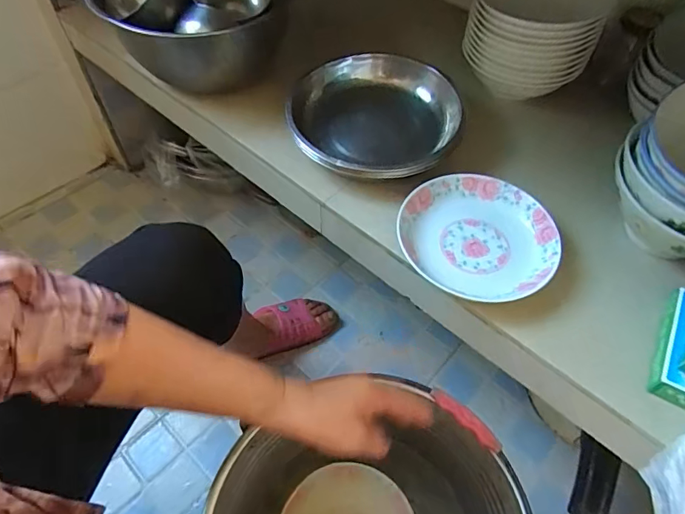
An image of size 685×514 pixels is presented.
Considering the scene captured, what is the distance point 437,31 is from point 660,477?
2.479 feet

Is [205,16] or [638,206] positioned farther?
[205,16]

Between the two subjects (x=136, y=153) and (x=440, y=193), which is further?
(x=136, y=153)

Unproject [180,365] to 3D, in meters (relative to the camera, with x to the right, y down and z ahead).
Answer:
(-0.122, 0.081, 0.344)

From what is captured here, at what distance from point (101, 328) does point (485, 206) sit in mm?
424

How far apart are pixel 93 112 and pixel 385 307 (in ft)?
2.527

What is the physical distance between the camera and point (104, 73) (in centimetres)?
91.4

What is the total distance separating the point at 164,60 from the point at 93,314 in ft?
1.446

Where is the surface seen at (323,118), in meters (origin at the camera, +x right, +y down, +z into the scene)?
(-0.027, -0.200, 0.661)

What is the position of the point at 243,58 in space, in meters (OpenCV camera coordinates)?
(-0.143, -0.288, 0.668)

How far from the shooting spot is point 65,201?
1.070 metres

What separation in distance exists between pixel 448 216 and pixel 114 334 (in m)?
0.374

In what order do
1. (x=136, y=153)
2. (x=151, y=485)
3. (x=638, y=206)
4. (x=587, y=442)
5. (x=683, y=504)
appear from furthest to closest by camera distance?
1. (x=136, y=153)
2. (x=151, y=485)
3. (x=587, y=442)
4. (x=638, y=206)
5. (x=683, y=504)

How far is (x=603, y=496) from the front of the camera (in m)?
0.567

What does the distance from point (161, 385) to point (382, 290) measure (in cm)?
64.3

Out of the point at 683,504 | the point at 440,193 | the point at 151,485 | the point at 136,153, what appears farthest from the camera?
the point at 136,153

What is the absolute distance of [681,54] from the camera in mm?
668

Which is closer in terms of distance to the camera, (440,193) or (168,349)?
(168,349)

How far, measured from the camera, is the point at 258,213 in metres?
1.032

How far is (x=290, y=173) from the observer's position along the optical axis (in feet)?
1.968

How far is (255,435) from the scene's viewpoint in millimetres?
503

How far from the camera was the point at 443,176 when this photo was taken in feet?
1.800

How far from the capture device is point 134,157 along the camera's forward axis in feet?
3.582
